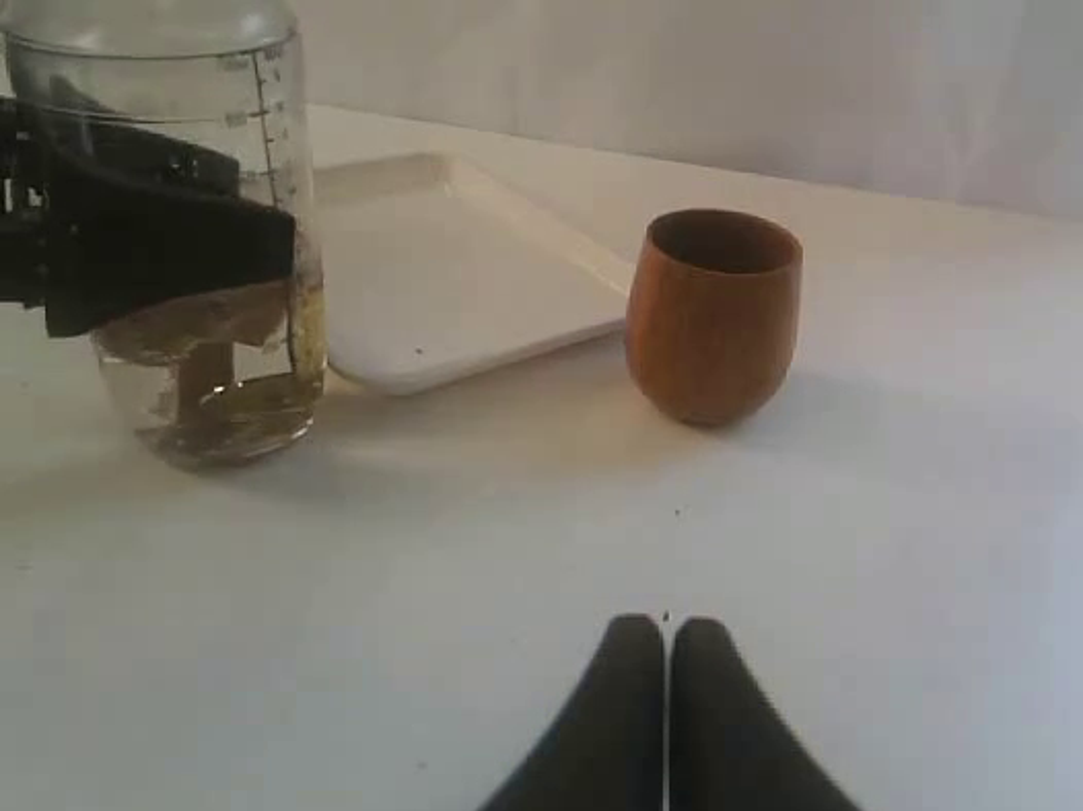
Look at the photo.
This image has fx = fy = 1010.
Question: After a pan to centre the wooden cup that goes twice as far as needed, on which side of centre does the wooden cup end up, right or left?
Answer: Left

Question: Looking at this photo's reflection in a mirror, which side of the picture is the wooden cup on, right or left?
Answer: Left

